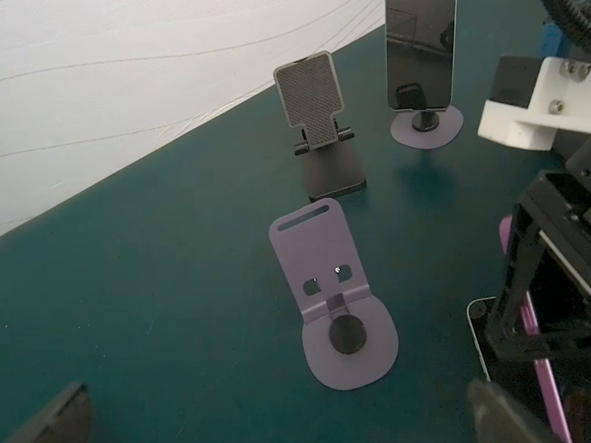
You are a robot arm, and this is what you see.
(1) hey, quick one: if someone slid the empty lilac stand seen at (333,291) over to the cradle seen at (424,131), would it be getting closer to the camera or farther from it? Answer in JSON.
Solution: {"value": "farther"}
(2) The cradle seen at (424,131) must be brought in line with the gripper. Does it move left or right in the image? Answer in JSON.
Solution: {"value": "left"}
(3) Moving the empty lilac stand seen at (333,291) toward the cradle seen at (424,131): is that a move to the left or to the right in this view? Answer in JSON.
Solution: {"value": "right"}
